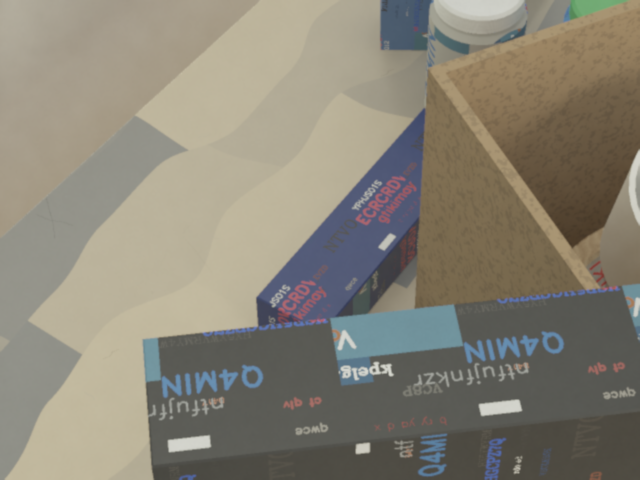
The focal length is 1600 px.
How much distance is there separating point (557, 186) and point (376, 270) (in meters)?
0.120

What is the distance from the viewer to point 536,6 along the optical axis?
1142 mm

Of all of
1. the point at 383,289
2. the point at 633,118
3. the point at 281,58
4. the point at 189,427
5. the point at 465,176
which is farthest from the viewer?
the point at 281,58

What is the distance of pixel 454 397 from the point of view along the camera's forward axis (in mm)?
570

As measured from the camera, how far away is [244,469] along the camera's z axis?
56.2cm

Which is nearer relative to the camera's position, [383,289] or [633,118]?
[633,118]

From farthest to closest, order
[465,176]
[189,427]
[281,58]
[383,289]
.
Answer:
[281,58] → [383,289] → [465,176] → [189,427]

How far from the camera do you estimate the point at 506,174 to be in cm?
74.6

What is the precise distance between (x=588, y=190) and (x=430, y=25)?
0.163 m

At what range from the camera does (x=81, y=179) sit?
1.042 meters

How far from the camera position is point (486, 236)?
794 millimetres

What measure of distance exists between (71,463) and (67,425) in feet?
0.085

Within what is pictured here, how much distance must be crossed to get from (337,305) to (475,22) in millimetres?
197

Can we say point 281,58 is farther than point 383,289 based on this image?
Yes

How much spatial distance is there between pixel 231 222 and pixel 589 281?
1.178 ft

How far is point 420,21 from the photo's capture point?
1.093 meters

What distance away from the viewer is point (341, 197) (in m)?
1.030

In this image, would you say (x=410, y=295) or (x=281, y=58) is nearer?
(x=410, y=295)

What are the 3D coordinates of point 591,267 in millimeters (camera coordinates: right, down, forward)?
(152, 15, 894)

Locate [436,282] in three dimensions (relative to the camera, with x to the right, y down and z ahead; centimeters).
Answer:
(6.5, 2.4, 89.0)

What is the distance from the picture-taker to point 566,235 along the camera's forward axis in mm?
945

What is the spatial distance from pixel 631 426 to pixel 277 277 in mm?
398

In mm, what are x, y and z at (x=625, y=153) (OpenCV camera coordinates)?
(174, -49, 909)
